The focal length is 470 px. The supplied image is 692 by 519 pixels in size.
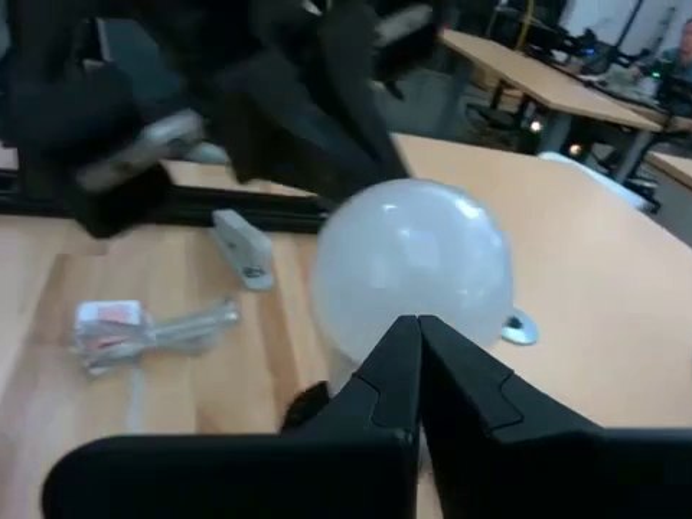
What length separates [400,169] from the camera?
170 millimetres

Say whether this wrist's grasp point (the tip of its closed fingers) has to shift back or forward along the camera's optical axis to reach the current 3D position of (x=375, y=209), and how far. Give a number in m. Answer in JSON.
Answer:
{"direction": "forward", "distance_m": 0.026}

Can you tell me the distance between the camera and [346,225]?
0.439 ft

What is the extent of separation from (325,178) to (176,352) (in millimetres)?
321

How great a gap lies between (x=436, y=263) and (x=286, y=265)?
0.470 meters

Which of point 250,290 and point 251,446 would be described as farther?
point 250,290

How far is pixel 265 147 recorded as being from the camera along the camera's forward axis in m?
0.189

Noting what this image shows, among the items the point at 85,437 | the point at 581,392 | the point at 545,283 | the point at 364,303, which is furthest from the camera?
the point at 545,283

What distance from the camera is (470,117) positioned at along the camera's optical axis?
11.721ft

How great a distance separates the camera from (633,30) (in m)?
3.295

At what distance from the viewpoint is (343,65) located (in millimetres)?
175

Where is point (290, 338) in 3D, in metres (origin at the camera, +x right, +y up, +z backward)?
(-0.056, -0.080, -0.489)

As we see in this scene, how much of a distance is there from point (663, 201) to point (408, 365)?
3.986m

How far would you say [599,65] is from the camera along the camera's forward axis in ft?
9.978

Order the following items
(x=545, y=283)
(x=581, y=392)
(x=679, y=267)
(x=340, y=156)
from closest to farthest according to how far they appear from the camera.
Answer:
(x=340, y=156), (x=581, y=392), (x=545, y=283), (x=679, y=267)

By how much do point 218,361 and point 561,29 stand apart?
3.817m

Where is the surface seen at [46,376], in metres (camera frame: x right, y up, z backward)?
(-0.238, -0.094, -0.394)

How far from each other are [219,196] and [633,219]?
35.04 inches

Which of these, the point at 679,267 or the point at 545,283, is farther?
the point at 679,267

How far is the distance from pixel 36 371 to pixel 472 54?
2950mm

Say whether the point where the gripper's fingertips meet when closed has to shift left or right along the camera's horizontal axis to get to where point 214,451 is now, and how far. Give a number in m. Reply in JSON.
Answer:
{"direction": "left", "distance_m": 0.029}

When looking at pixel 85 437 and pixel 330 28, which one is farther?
pixel 85 437

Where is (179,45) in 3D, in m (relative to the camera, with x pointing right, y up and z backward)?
(-0.059, 0.076, -0.171)

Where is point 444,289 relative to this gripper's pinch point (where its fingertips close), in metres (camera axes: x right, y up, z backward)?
(0.007, 0.010, -0.017)

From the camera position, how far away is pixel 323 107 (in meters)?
0.184

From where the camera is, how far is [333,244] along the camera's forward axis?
0.436ft

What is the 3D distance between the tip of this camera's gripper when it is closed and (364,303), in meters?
0.024
